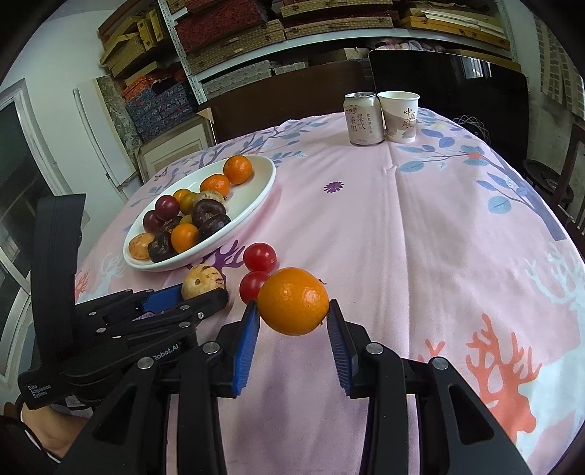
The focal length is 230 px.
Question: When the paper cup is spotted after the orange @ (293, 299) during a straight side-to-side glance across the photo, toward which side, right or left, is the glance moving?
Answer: right

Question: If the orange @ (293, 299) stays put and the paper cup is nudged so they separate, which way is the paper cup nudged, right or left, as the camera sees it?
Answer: right

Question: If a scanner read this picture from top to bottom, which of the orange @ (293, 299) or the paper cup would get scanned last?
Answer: the orange

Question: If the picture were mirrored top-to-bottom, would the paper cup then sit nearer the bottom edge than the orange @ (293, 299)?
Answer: yes

